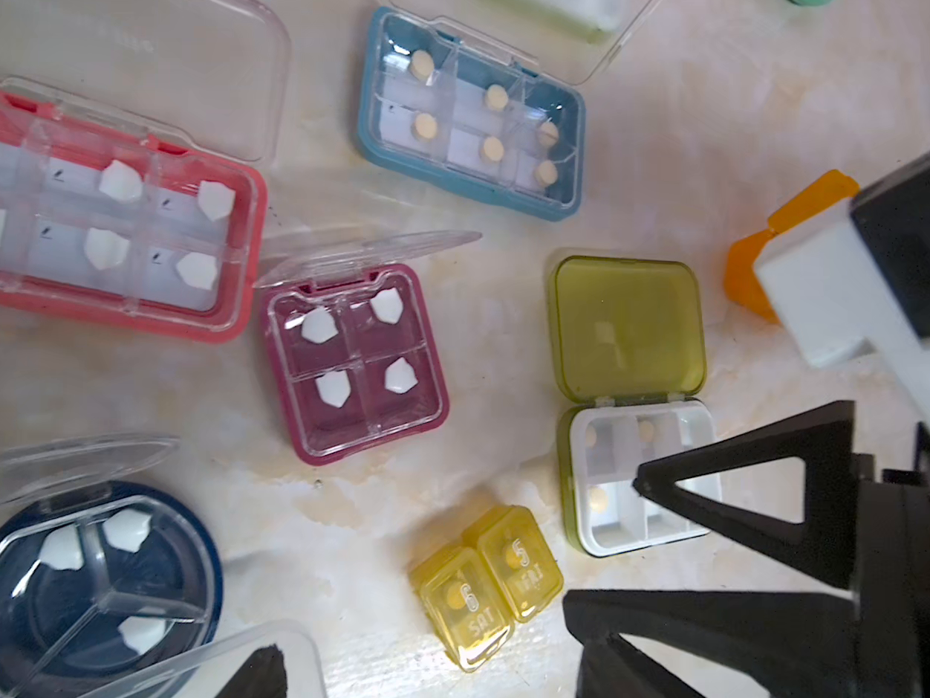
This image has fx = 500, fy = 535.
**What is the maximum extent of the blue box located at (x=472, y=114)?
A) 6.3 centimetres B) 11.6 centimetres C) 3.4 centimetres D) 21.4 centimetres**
B

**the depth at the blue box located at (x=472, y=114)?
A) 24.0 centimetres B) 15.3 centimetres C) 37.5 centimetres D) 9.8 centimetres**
A

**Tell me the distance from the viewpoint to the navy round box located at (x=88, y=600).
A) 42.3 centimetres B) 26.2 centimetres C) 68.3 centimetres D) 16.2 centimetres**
D

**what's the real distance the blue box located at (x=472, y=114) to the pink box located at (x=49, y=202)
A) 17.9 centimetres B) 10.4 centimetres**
A

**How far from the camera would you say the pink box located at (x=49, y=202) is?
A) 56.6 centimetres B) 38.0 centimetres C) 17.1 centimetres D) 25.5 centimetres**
C

